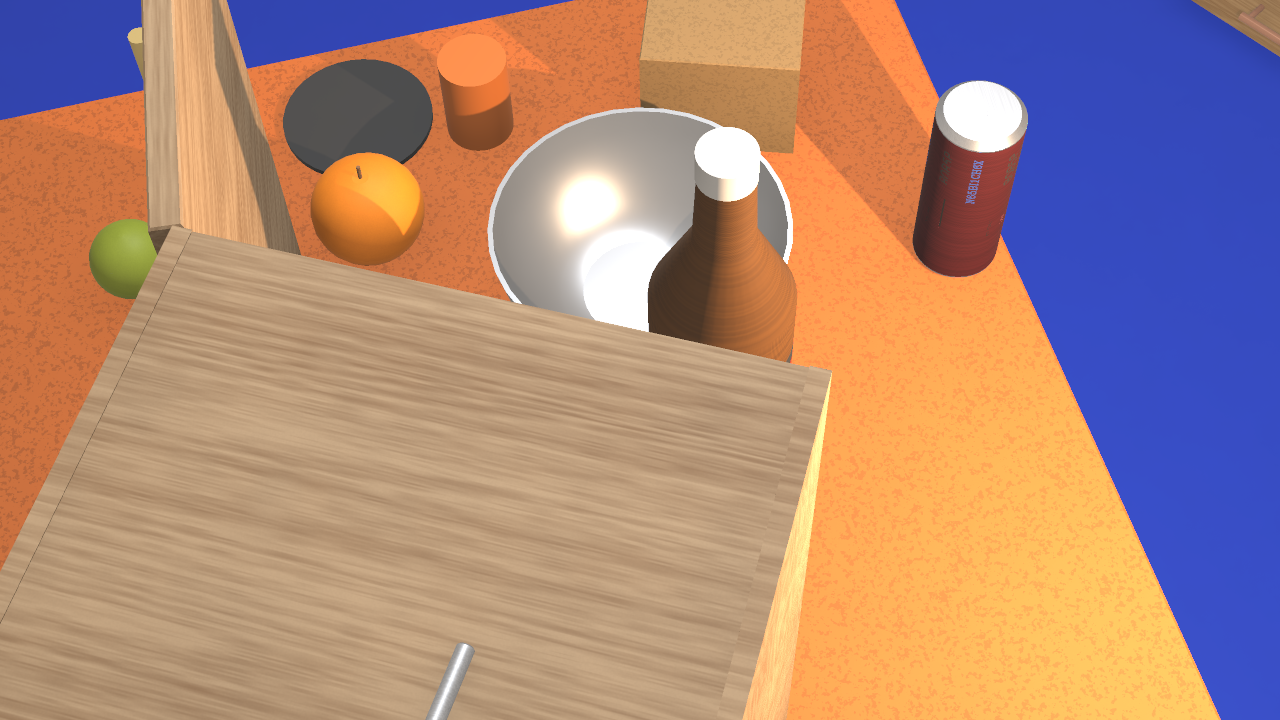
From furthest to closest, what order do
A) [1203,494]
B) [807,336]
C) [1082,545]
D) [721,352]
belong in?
[1203,494] → [807,336] → [1082,545] → [721,352]

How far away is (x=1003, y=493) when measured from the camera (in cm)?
110.5

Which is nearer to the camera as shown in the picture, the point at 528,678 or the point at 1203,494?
the point at 528,678

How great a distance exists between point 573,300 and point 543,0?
1.356 m

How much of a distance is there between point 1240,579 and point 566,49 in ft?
3.560

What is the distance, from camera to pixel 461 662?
0.638 m

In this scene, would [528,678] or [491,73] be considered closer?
[528,678]

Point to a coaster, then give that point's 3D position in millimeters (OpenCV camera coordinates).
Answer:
(357,113), at (-188, -164, 1260)

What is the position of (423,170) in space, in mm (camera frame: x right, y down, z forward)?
(-142, -124, 1239)

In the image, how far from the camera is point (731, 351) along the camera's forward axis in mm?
710

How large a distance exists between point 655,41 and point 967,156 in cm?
22.1

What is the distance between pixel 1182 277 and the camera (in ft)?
7.252

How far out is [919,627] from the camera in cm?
106.1

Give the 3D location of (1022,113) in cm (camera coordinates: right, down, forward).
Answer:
(21.9, -14.1, 108.4)

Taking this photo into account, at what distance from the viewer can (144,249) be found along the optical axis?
1.154 m

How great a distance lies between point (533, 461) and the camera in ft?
2.251

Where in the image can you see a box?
[726,64]

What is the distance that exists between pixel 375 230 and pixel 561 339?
0.463 metres

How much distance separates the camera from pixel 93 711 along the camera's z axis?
0.638 m
